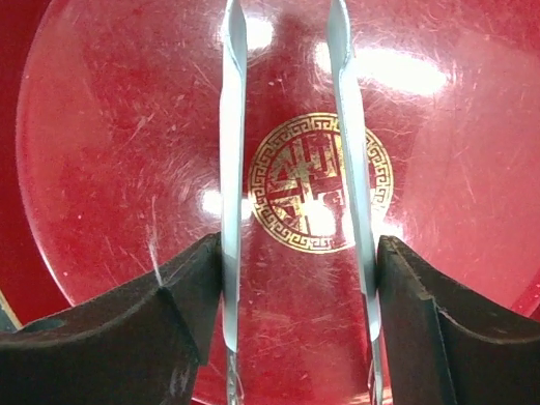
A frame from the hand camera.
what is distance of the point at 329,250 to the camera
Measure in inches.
8.9 inches
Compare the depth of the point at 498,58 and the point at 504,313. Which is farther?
the point at 498,58
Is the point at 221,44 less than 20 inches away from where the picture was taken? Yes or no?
yes
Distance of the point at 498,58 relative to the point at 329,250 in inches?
4.8 inches
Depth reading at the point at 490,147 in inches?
8.2 inches
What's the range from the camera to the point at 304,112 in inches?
8.1 inches
